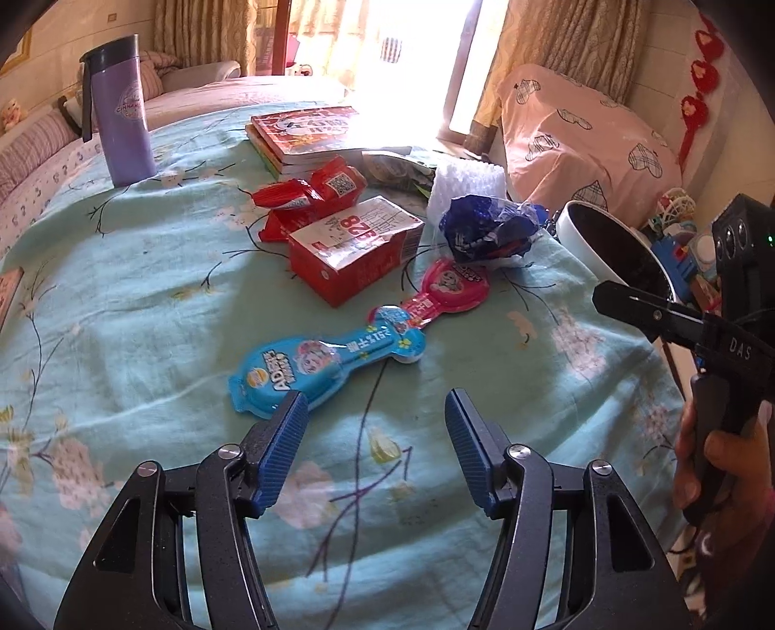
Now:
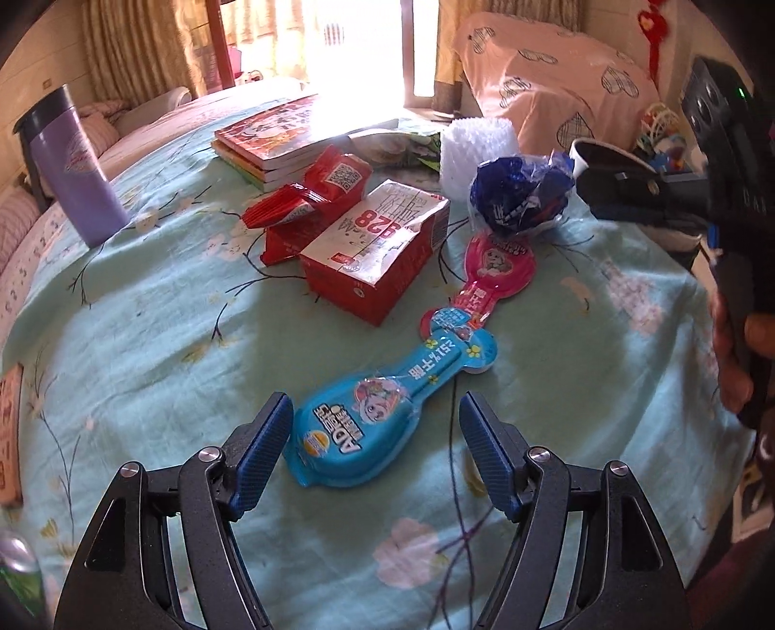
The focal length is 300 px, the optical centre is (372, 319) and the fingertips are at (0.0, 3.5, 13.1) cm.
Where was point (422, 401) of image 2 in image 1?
[350, 369]
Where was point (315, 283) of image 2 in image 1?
[294, 262]
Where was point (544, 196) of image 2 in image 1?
[506, 236]
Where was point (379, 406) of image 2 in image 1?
[313, 362]
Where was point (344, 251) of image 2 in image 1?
[323, 241]
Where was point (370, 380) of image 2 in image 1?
[313, 342]
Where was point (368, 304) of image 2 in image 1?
[330, 286]
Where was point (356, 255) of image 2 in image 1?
[332, 246]
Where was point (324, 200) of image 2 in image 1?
[320, 198]
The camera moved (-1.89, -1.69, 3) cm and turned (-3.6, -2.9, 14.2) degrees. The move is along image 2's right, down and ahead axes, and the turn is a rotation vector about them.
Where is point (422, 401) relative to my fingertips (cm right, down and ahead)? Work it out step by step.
Same point in image 1: (350, 369)
Lens distortion: small
Corrected for the turn = (350, 369) rotated by (3.6, 2.9, -14.2) degrees = (376, 352)
Shift in y = 352 − 401 = -49 px
Pixels from centre = 352 − 319 = 33 px
Depth = (focal length × move down − pixels from centre × move ahead) / shift = (300 × (-1.69) − 33 × 3) / (-49) = (-507 − 99) / (-49) = -606 / (-49) = 12.4 cm
Right of the camera = (x − centre x) × depth / focal length = (422 − 372) × 12.4 / 300 = 2.1 cm
Down from the camera = (y − centre y) × depth / focal length = (401 − 319) × 12.4 / 300 = 3.4 cm
From the fingertips = (right, down, depth) − fingertips = (2.1, 3.4, 12.4) − (0.0, 3.5, 13.1) = (2.1, -0.1, -0.7) cm
Would the fingertips close on that exact spot? maybe
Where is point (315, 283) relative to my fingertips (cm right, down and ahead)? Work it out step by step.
Same point in image 1: (294, 262)
Lens distortion: small
Corrected for the turn = (294, 262) rotated by (3.6, 2.9, -14.2) degrees = (295, 262)
Shift in y = 262 − 283 = -21 px
Pixels from centre = 262 − 319 = -57 px
Depth = (focal length × move down − pixels from centre × move ahead) / shift = (300 × (-1.69) − (-57) × 3) / (-21) = (-507 − (-171)) / (-21) = -336 / (-21) = 16.0 cm
Right of the camera = (x − centre x) × depth / focal length = (315 − 372) × 16.0 / 300 = -3.0 cm
Down from the camera = (y − centre y) × depth / focal length = (283 − 319) × 16.0 / 300 = -1.9 cm
From the fingertips = (right, down, depth) − fingertips = (-3.0, -1.9, 16.0) − (0.0, 3.5, 13.1) = (-3.0, -5.4, 2.9) cm
Would the fingertips close on that exact spot? no
